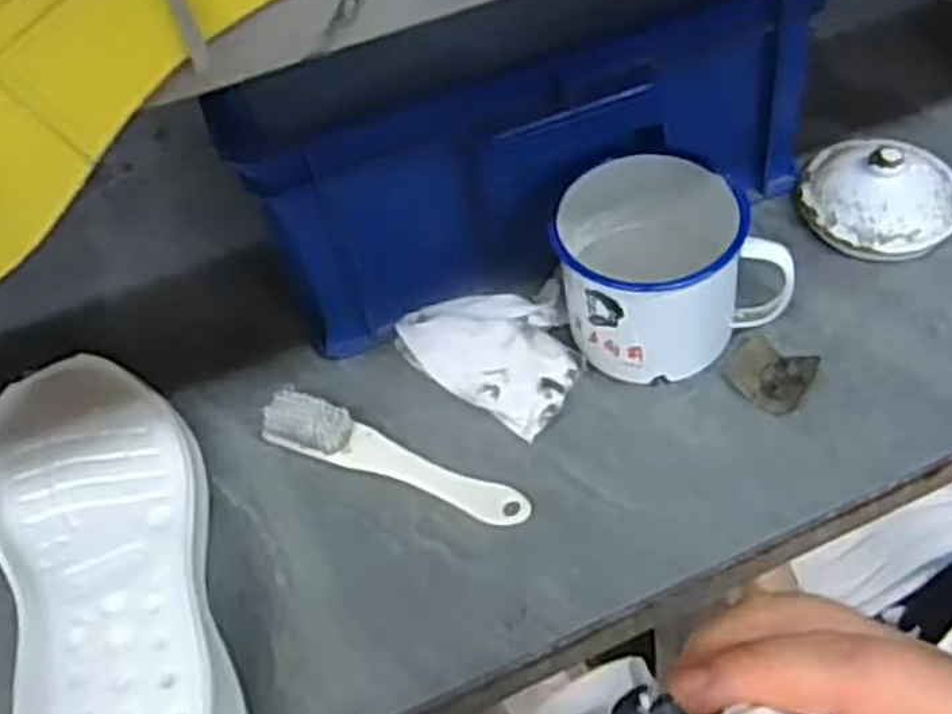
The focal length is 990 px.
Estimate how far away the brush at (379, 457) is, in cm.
54.3
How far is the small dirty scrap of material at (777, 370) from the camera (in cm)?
56.7
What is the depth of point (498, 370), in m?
0.554
